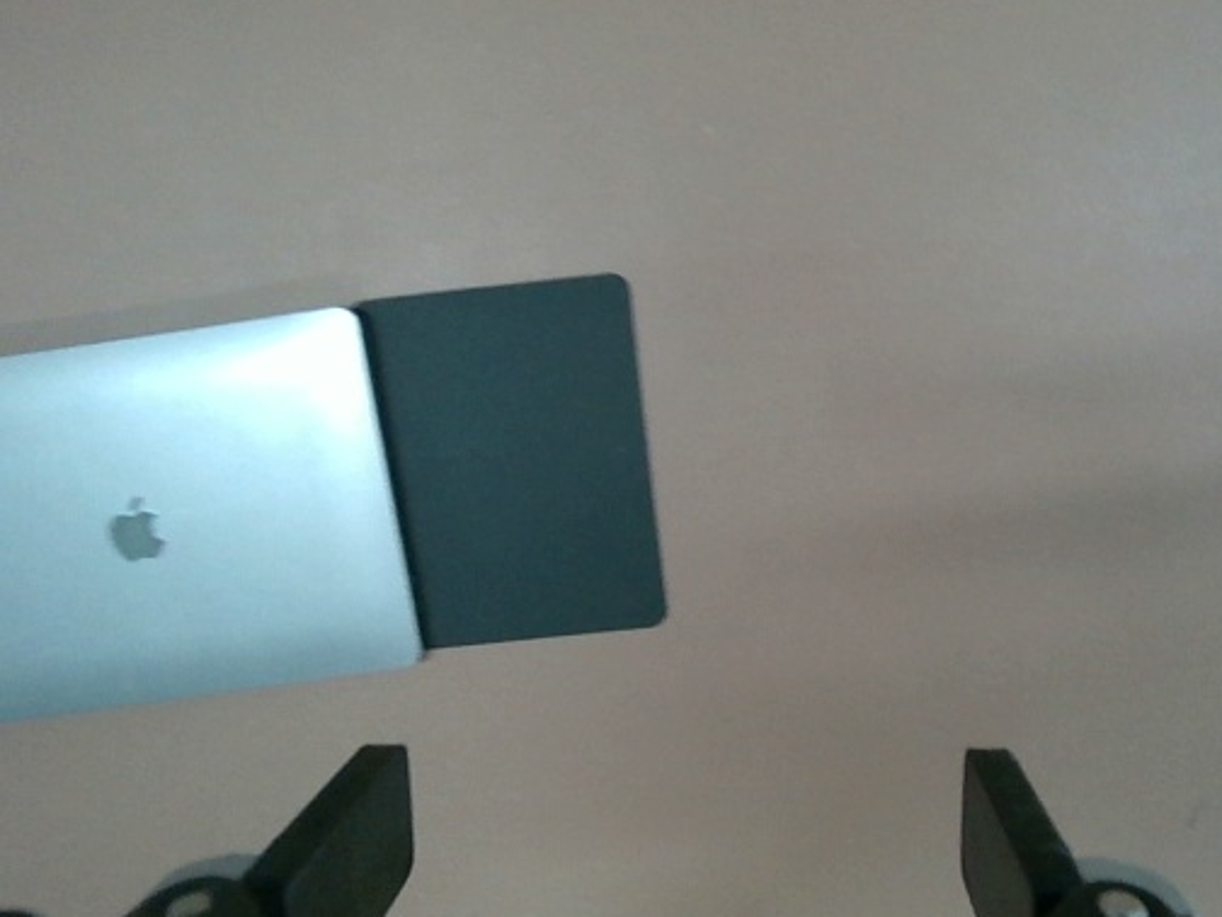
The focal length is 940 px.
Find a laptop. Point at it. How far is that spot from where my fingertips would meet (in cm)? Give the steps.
Where the fingertips would meet: pixel (685, 797), depth ≈ 16.4 cm
Laptop: pixel (180, 515), depth ≈ 53.9 cm
Forward = object depth − fingertip depth = 53.9 − 16.4 = 37.5 cm
Right of the fingertips ≈ -31.6 cm
Down from the fingertips ≈ -2.0 cm
Straight-line distance = √(forward² + right² + down²) = √(37.5² + (-31.6)² + (-2.0)²) = 49.1 cm
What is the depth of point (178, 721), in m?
0.568
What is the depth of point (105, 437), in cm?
53.3
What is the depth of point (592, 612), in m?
0.560
